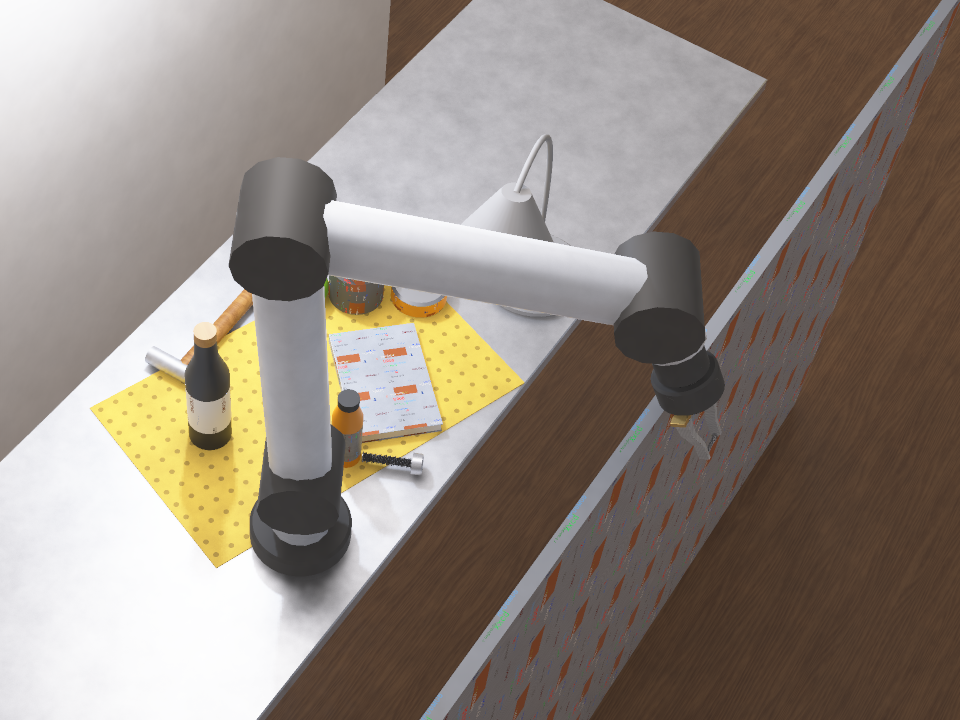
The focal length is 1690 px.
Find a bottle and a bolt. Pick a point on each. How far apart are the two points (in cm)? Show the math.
Bottle: at (208, 392), depth: about 224.6 cm
Bolt: at (397, 461), depth: about 234.8 cm
Gap in the image plane: about 26.6 cm
Depth gap = 234.8 - 224.6 = 10.2 cm
Distance = sqrt(gap in the image plane^2 + depth gap^2) = sqrt(26.6^2 + 10.2^2) = 28.5 cm
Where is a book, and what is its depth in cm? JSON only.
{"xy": [387, 380], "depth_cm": 243.4}
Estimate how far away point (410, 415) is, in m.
2.400
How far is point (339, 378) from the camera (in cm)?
243.2
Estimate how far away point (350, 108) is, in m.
3.429
